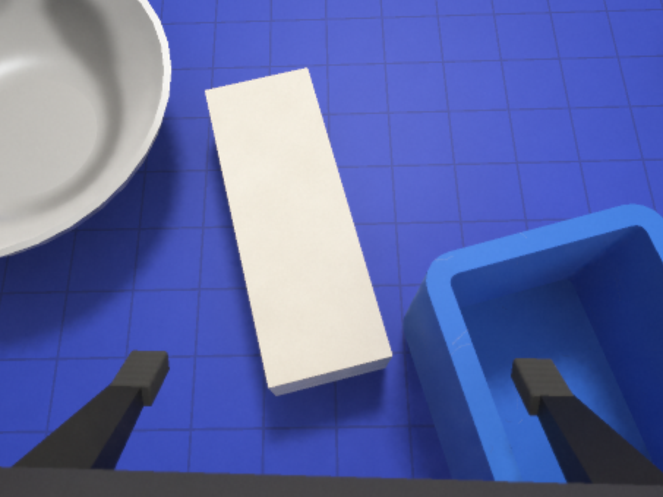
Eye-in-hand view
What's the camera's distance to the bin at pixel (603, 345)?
about 23.4 centimeters

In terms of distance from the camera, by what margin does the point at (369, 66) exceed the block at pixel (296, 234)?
about 6.3 centimeters

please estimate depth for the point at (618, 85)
about 28.3 centimeters

